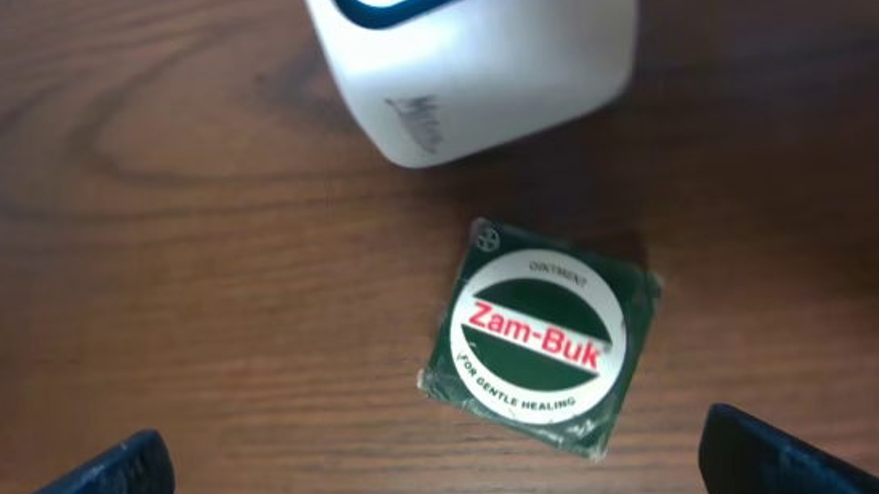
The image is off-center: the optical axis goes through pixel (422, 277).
**Can you work out the 3D position of the white scanner relative to the camera? Please use x right, y down, z forward and give the numbers in centimetres.**
1.3, -5.8, 14.5

